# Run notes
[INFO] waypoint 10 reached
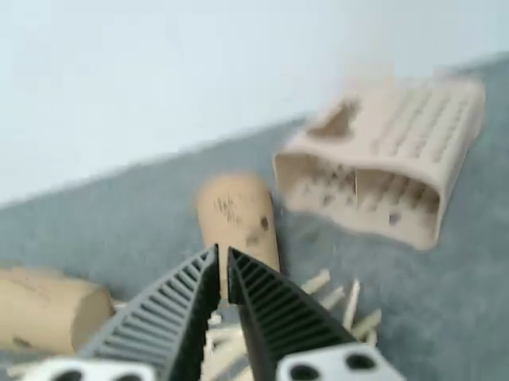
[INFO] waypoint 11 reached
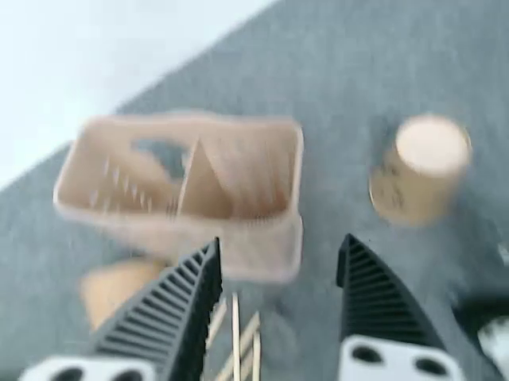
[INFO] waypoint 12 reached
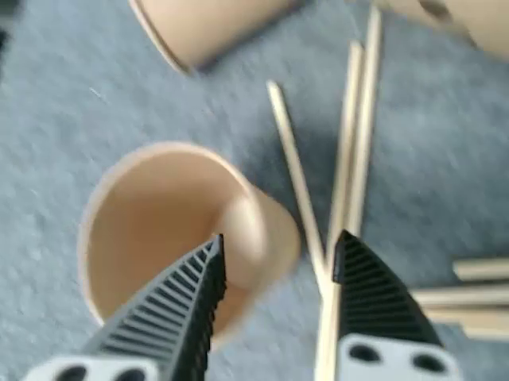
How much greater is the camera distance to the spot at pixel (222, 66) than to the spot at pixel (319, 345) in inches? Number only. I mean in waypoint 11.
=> 5.7
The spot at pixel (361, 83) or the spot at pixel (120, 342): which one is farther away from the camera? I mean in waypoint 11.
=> spot at pixel (361, 83)
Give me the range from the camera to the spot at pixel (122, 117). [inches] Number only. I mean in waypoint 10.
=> 19.6
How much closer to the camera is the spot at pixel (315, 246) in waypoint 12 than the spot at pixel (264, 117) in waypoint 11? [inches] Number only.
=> 9.2
